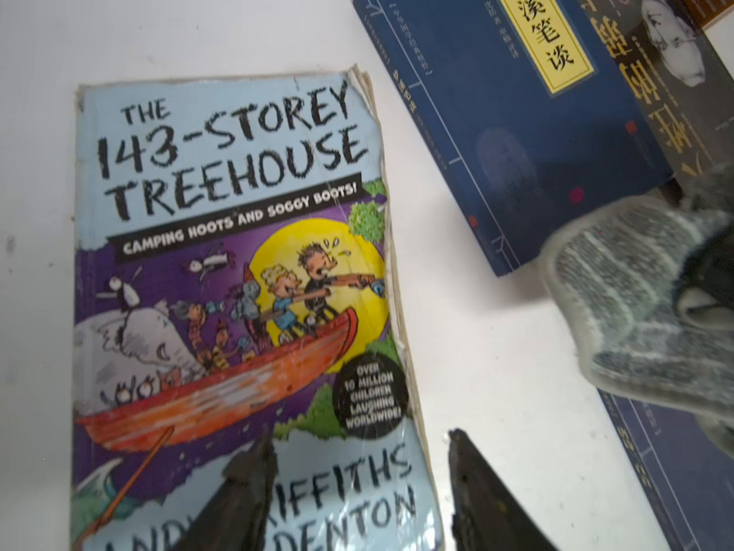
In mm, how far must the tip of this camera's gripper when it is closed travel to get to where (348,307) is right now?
54

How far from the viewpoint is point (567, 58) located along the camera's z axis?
200 mm

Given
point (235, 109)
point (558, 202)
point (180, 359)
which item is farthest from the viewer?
point (558, 202)

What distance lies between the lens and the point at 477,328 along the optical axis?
0.17 meters

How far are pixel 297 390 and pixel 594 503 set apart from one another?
17.7 cm

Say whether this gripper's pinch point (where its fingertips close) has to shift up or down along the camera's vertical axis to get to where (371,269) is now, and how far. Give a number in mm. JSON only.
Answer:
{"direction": "up", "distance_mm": 52}

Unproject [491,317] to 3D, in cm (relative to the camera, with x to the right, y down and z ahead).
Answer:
(6.9, 2.2, 17.4)

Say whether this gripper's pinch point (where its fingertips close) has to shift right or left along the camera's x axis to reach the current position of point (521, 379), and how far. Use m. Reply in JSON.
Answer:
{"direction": "right", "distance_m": 0.089}

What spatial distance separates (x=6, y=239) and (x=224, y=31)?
13.9 centimetres

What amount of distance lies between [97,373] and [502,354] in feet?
0.61

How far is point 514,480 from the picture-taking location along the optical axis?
16.6 cm

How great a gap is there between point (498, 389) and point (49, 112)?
0.26m

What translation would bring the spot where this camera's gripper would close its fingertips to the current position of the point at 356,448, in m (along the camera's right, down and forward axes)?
(-0.002, 0.016, 0.030)

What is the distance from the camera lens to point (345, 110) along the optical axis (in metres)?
0.15

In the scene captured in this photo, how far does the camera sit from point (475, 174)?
0.18 m

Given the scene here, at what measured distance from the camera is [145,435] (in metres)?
0.11

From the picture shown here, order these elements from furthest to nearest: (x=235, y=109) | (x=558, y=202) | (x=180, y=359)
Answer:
(x=558, y=202), (x=235, y=109), (x=180, y=359)

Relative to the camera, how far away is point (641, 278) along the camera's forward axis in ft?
0.38

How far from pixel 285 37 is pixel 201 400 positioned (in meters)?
0.18

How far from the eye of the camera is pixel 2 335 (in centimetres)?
12.1

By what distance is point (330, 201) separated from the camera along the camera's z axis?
0.14m

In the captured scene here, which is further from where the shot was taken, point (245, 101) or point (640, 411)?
point (640, 411)

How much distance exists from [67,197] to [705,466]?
36.3 cm

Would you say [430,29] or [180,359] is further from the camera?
[430,29]

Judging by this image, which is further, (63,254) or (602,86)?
(602,86)

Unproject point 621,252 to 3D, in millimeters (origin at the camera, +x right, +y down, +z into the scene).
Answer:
(95, -8, 118)

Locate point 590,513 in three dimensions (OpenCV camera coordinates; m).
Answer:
(0.122, 0.121, 0.174)
